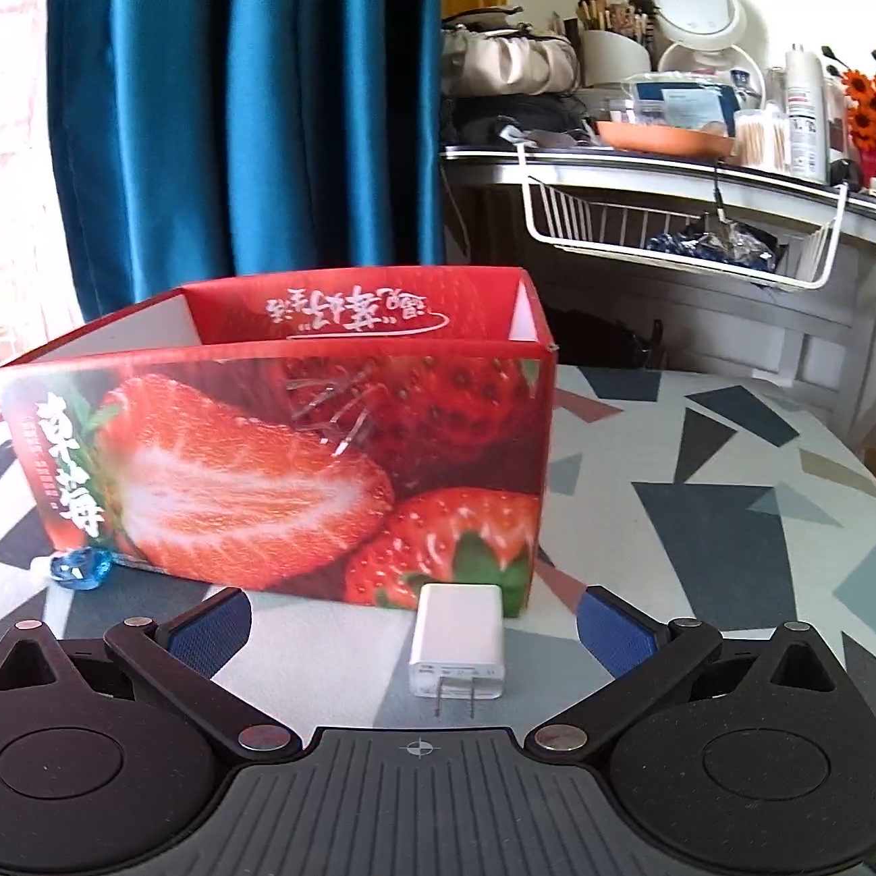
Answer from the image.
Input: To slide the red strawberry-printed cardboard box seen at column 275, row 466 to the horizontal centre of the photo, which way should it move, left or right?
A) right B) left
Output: A)
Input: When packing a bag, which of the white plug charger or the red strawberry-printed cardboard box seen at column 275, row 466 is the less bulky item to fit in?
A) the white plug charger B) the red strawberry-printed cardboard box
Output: A)
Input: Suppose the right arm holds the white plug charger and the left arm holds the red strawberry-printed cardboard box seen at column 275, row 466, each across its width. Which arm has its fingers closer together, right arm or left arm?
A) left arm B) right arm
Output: B)
